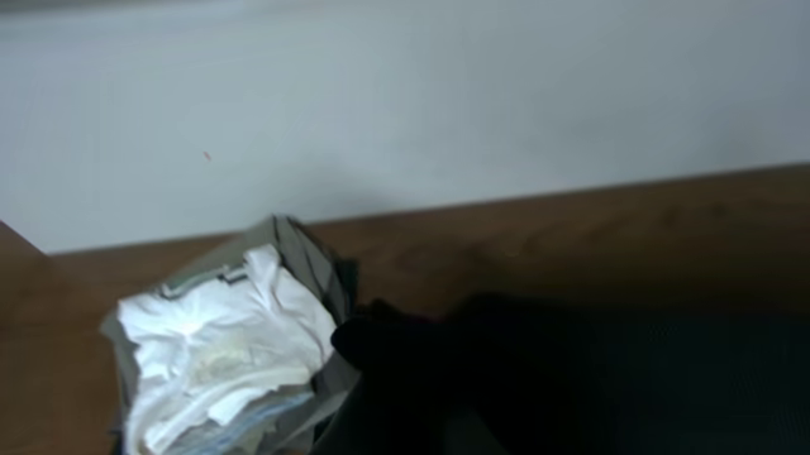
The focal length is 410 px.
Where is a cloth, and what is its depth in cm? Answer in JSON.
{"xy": [232, 341], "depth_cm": 46.8}
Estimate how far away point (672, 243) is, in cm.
64.5
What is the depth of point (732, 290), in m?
0.589
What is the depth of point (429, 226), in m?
0.694
